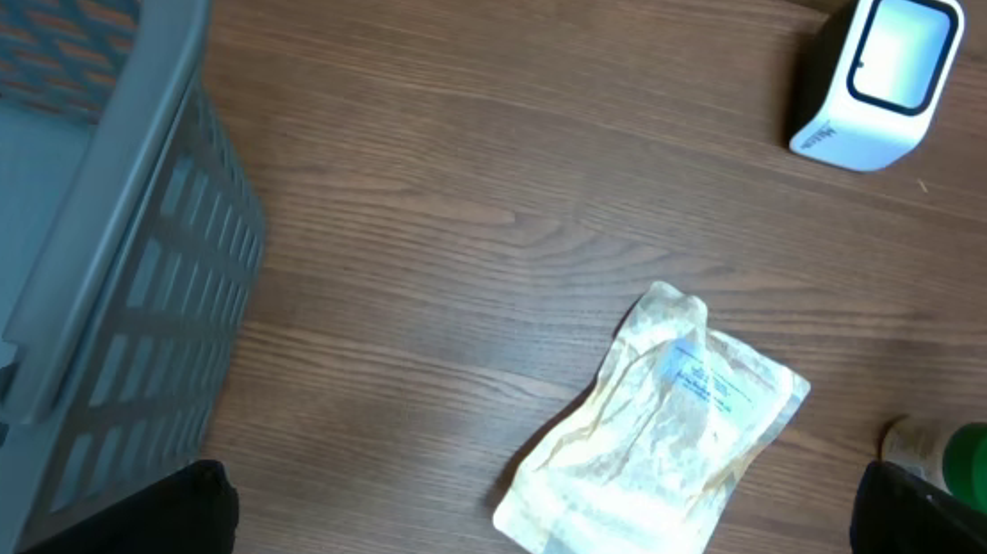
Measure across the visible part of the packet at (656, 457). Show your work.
Physical size ≈ 12.3 cm
Edge pixels: (583, 404), (723, 505)
Size in pixels = sqrt((723 - 583)^2 + (505 - 404)^2) = 173 px
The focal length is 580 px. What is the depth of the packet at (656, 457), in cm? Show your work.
Depth = focal length * physical size / size in pixels = 580 * 12.3 / 173 = 41.2 cm
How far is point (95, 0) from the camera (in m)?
0.240
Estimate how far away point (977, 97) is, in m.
0.535
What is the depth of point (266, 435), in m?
0.408
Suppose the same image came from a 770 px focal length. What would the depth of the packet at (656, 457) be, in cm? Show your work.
Depth = focal length * physical size / size in pixels = 770 * 12.3 / 173 = 54.7 cm
